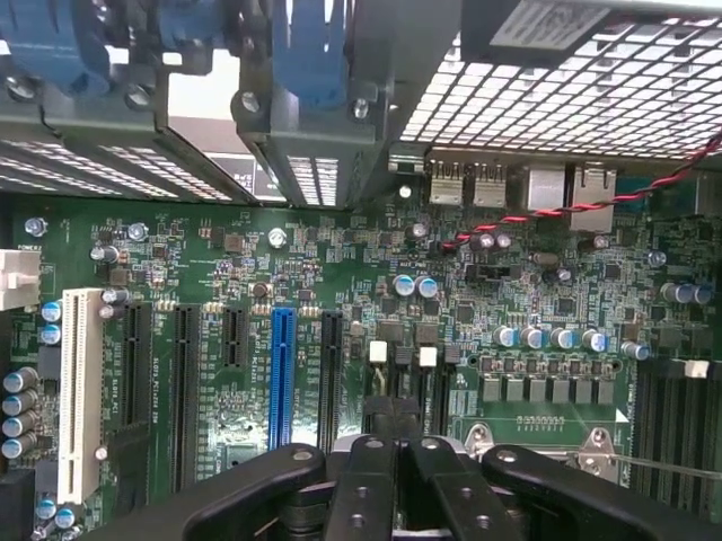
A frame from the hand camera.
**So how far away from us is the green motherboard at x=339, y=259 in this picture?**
Roughly 193 mm.

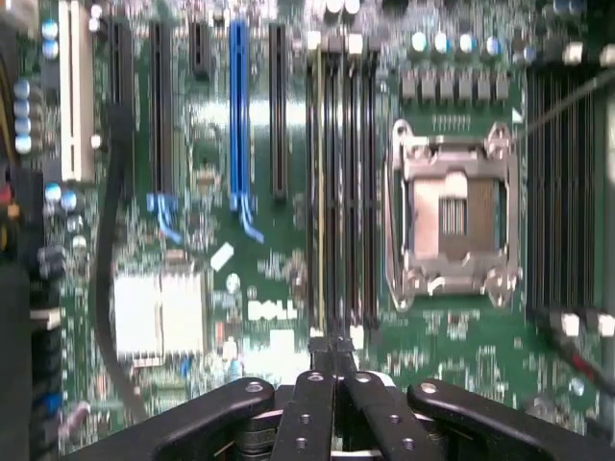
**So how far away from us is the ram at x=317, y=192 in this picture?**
Roughly 205 mm.

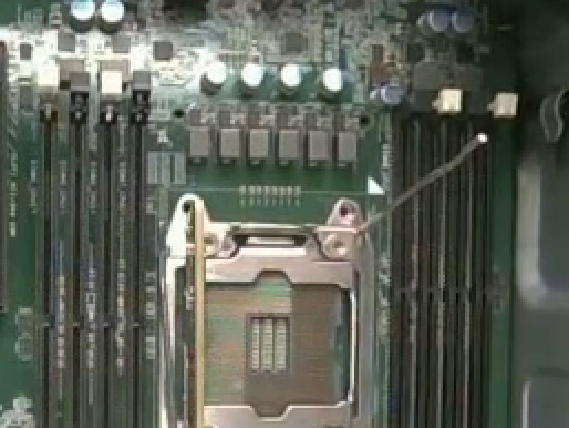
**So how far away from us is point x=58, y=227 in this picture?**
Roughly 292 mm.

